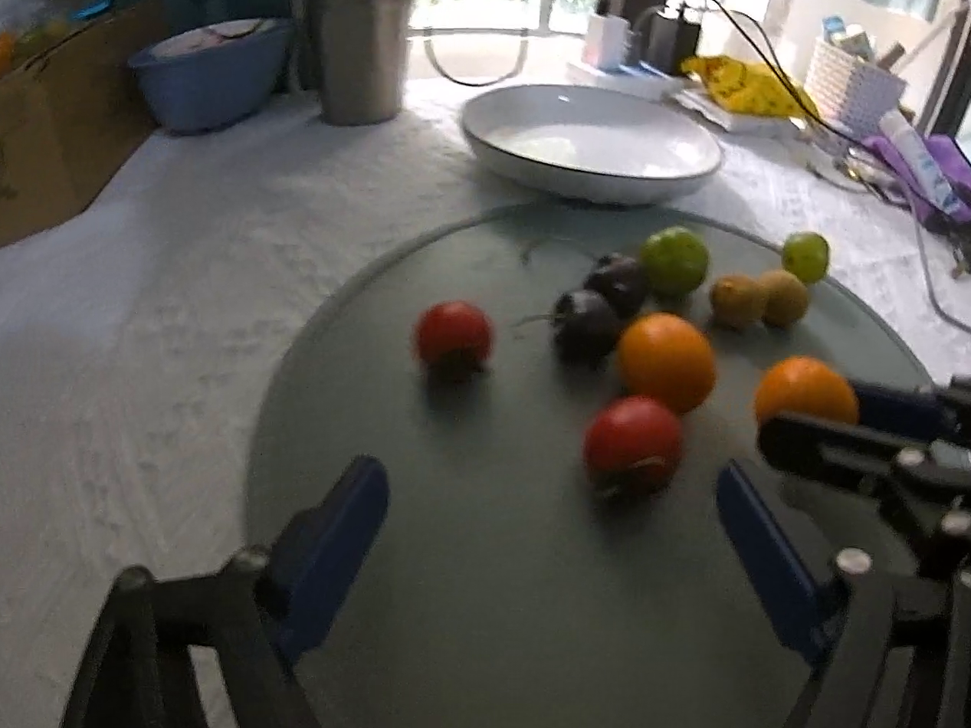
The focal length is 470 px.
Q: If the image is split into two equal columns numbered 0 and 1 from the left, which holds the red tomato seen at x=634, y=441, column 1 or column 0?
A: column 1
Q: If this picture were rotated 90 degrees clockwise, which of the green fruit seen at x=673, y=254 or the red tomato seen at x=634, y=441 would be further left?
A: the red tomato
Q: If I flick the blue bowl seen at x=205, y=78 sideways toward whichever left-or-right border of the image is closest, does it go right or left?
A: left
